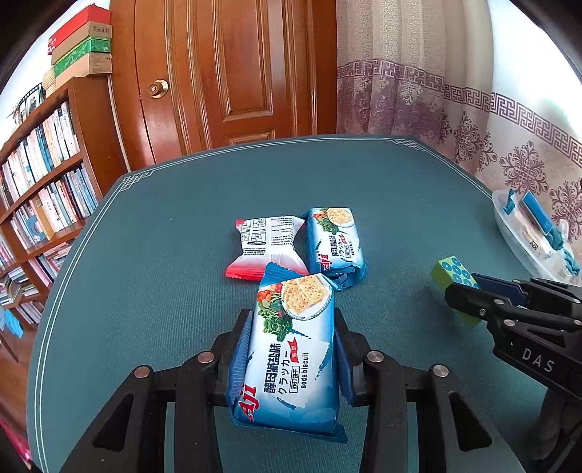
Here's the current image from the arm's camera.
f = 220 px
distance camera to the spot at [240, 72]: 0.569m
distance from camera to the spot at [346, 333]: 0.095m
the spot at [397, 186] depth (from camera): 0.299m
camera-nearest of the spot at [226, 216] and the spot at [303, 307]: The spot at [303, 307]
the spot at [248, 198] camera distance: 0.277m
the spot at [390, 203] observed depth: 0.266m
